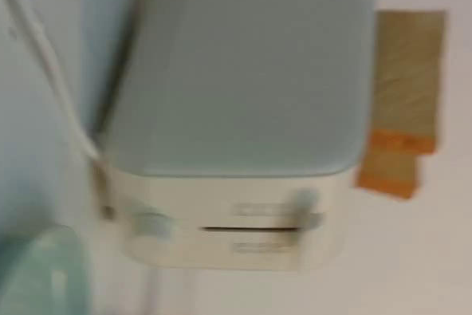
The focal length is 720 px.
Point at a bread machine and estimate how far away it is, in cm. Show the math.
Pixel: (239, 65)
Edges: (115, 97), (370, 106)
Size in the image = √((370 - 115)² + (106 - 97)²) = 255 px
True size ≈ 15.2 cm
Depth = focal length × true size / size in the image = 720 × 15.2 / 255 = 42.9 cm
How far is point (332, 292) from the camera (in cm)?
85.4
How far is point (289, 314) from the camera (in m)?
0.878
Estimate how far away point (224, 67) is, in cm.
44.0
